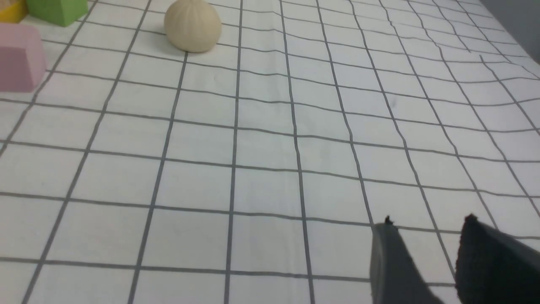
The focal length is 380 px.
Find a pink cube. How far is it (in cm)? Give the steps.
Location: (23, 66)
Edge pixels: (23, 24), (23, 91)
Span in the image = 91 - 24 = 67 px
Actual span: about 4.8 cm
Depth = focal length * actual span / span in the image = 380 * 4.8 / 67 = 27.2 cm
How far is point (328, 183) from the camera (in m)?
0.278
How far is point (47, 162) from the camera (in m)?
0.244
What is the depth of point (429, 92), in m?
0.391
